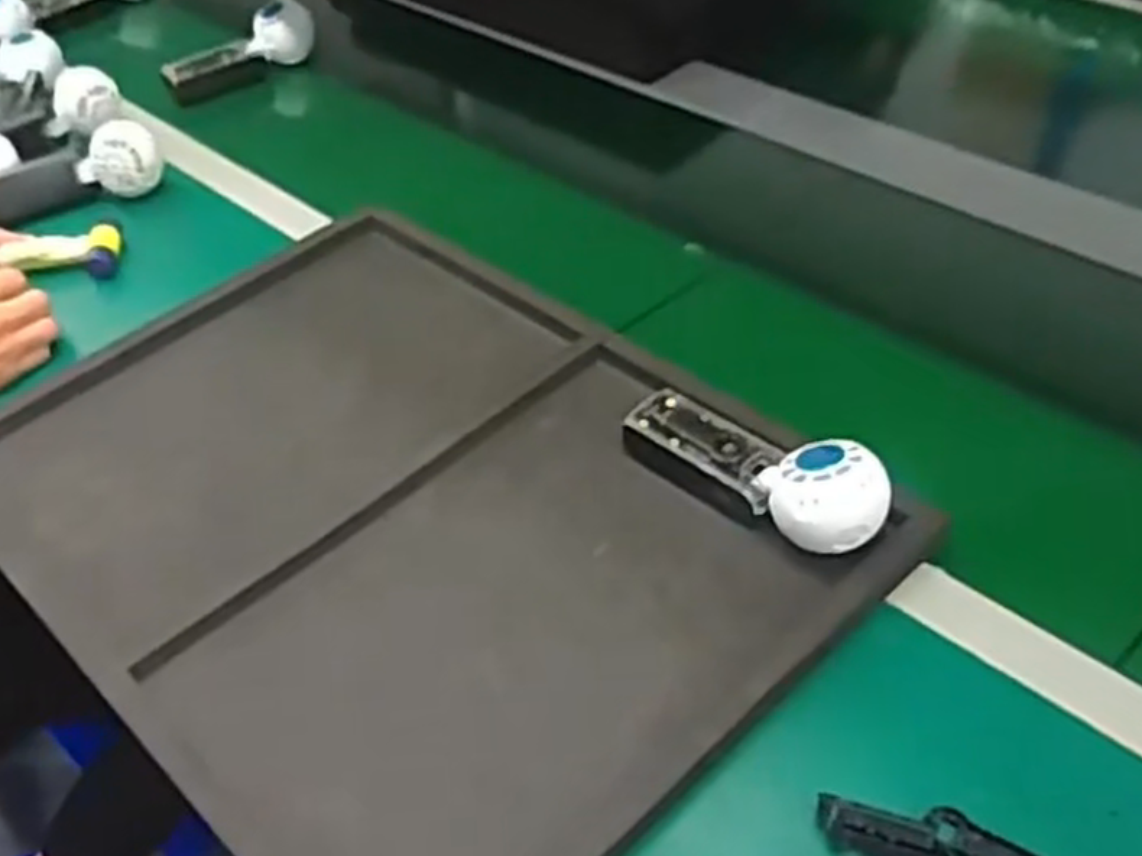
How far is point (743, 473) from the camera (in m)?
0.594
